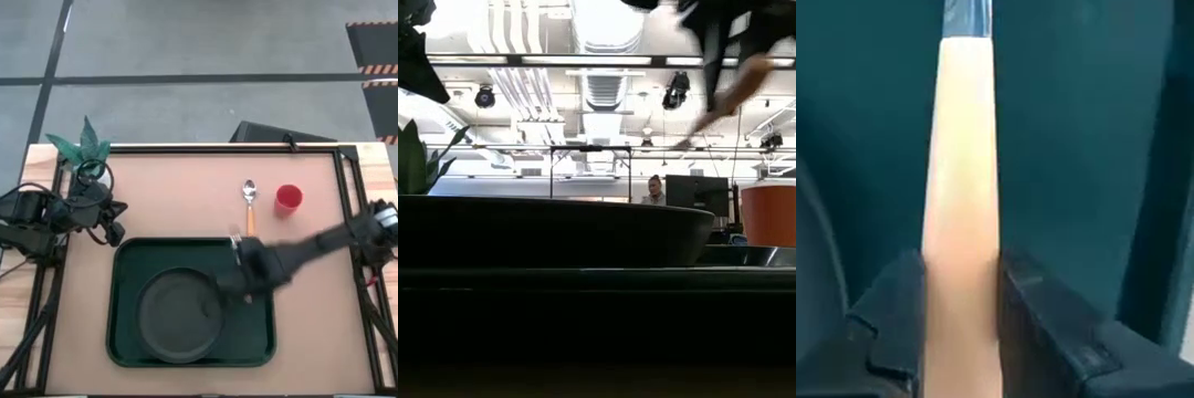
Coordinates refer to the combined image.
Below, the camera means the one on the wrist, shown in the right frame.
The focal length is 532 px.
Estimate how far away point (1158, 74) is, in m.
0.201
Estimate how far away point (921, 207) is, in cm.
22.2
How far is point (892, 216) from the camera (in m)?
0.226
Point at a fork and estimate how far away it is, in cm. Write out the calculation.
Position in the image: (959, 206)
Endpoints: (926, 189), (997, 189)
Apparent size = 997 - 926 = 71 px
Actual size ≈ 1.4 cm
Depth = focal length · actual size / apparent size = 532 · 1.4 / 71 = 10.5 cm
